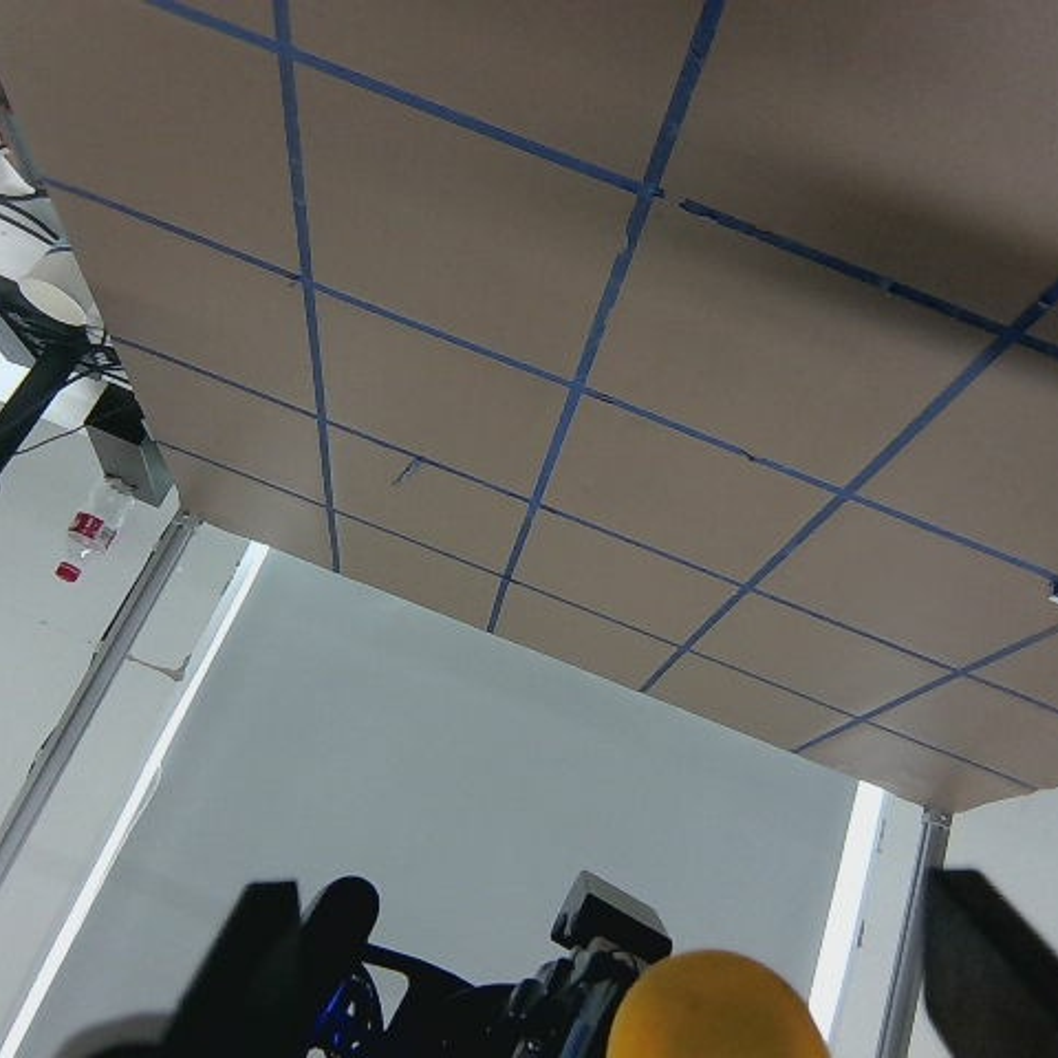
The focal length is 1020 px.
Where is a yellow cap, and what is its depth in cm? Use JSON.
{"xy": [699, 1003], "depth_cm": 16.4}
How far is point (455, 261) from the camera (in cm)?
74.4
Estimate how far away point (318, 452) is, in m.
1.13
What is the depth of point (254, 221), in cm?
78.6
